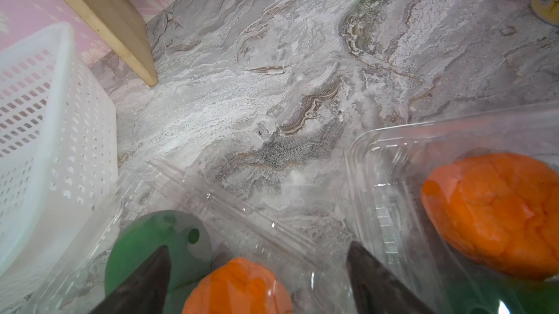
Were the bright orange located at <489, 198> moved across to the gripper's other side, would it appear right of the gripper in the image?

no

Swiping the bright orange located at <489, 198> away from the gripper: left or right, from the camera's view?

right

